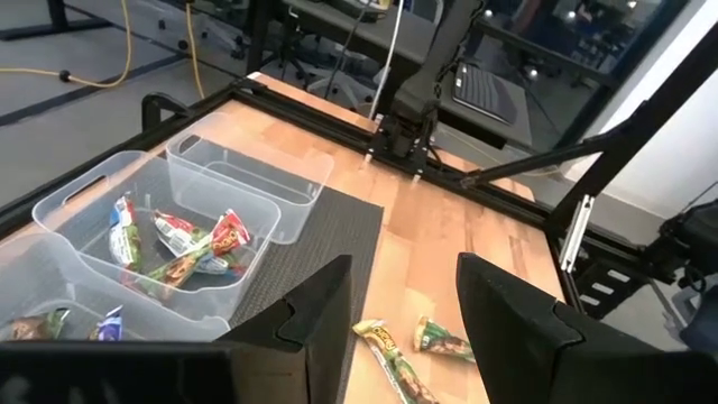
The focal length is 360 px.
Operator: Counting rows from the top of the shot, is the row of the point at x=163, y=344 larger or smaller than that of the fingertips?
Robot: larger
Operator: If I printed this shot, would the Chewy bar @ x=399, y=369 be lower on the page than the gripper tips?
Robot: yes
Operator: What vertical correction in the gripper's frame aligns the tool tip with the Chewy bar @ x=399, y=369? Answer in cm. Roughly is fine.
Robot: down: 25 cm
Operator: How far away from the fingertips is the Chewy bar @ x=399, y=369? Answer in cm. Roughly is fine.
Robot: roughly 33 cm
